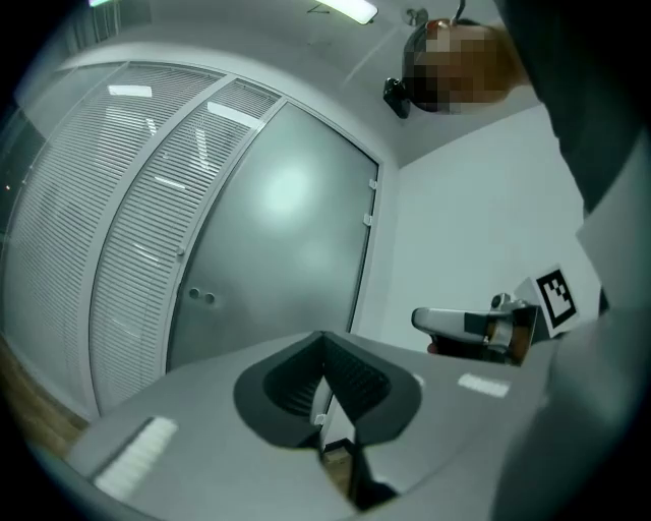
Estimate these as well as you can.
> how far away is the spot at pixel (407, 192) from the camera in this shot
1.060 m
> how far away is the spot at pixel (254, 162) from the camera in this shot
0.637 m
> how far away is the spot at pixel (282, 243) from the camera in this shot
0.675 m
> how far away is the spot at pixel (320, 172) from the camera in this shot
0.810 m
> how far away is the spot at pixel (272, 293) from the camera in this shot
0.631 m
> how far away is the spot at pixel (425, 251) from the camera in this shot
0.822 m
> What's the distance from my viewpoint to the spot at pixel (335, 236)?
0.815 m
